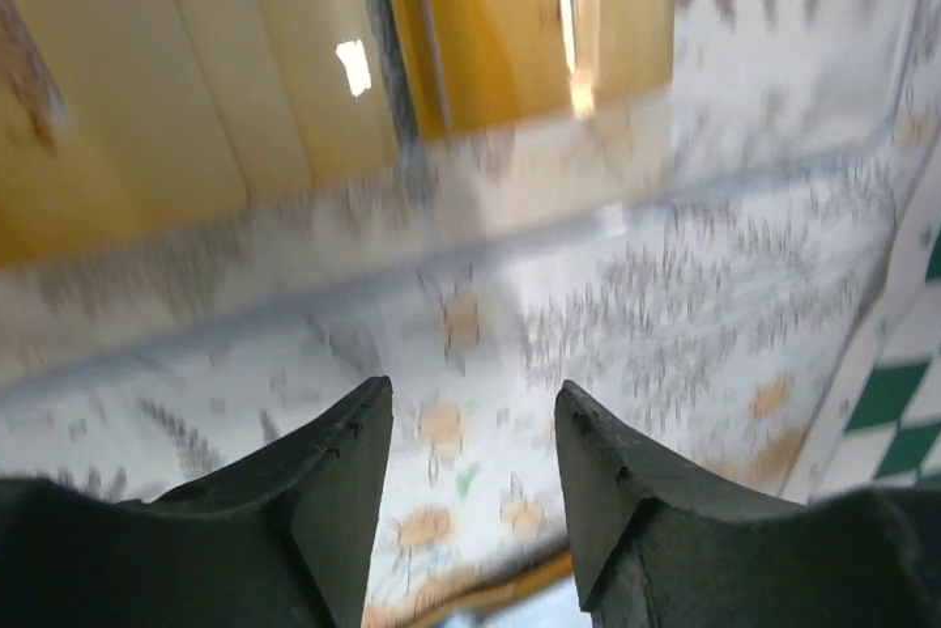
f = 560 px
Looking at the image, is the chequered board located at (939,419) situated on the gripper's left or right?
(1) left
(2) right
(2) right

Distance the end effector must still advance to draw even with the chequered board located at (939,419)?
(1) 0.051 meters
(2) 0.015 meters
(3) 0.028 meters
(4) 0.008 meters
(1) 0.051 meters

